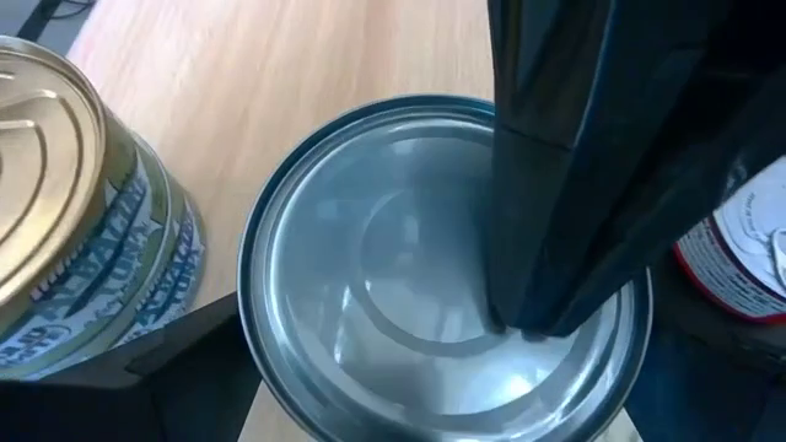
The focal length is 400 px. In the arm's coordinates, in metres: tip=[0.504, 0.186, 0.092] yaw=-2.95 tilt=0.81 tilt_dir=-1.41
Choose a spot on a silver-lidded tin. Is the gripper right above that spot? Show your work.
Silver-lidded tin: pixel (405, 306)
Where the gripper would land: (433, 294)
Offset right in the image ≈ -0.009 m
Offset up in the image ≈ -0.010 m
Image right, in the arm's axes = (cos(yaw), sin(yaw)) = (cos(-2.95), sin(-2.95)) = (-0.982, -0.190)
Image up, in the arm's axes = (-sin(yaw), cos(yaw)) = (0.190, -0.982)
Move = offset right × image right + offset up × image up = -0.009 × (-0.982, -0.190) + (-0.010) × (0.190, -0.982) = (0.007, 0.012) m
New position = tip + move = (0.504, 0.186) + (0.007, 0.012) = (0.511, 0.198) m
Distance to move = √(0.007² + 0.012²) = 0.014 m
Lined up (within 0.02 m)? 0.014 < 0.02, so yes
